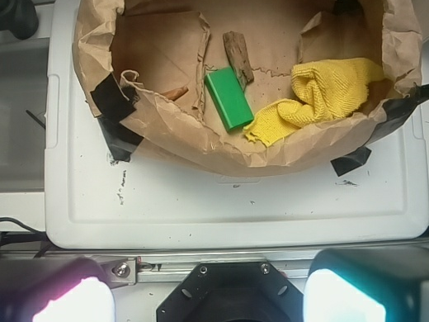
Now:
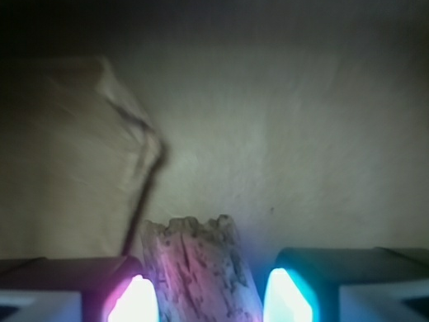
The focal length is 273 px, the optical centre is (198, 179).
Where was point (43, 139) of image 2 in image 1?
[179, 33]
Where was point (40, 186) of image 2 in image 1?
[180, 44]
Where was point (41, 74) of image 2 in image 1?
[175, 16]
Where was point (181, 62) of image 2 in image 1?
[212, 11]
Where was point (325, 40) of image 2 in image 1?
[249, 2]
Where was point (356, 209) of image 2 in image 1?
[259, 43]
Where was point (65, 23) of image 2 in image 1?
[180, 2]
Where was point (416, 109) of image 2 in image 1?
[274, 17]
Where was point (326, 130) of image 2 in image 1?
[250, 25]
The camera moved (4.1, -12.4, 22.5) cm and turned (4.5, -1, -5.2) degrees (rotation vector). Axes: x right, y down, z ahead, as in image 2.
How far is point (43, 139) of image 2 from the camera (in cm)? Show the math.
Match in image 1: (179, 33)
Lens distortion: small
With the camera's turn undone = (179, 33) rotated by (-4.5, 1, 5.2) degrees = (196, 59)
Shift in x = 196 − 43 = 153 px
Pixels from centre = 196 − 198 = -2 px
Depth = (focal length × move right − pixels from centre × move ahead) / shift = (273 × 4.1 − (-2) × 22.5) / 153 = (1119.3 − (-45)) / 153 = 1164.3 / 153 = 7.6 cm
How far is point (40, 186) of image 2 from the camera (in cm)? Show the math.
Match in image 1: (180, 44)
Lens distortion: small
With the camera's turn undone = (180, 44) rotated by (-4.5, 1, 5.2) degrees = (196, 69)
Shift in x = 196 − 40 = 156 px
Pixels from centre = 196 − 198 = -2 px
Depth = (focal length × move right − pixels from centre × move ahead) / shift = (273 × 4.1 − (-2) × 22.5) / 156 = (1119.3 − (-45)) / 156 = 1164.3 / 156 = 7.5 cm
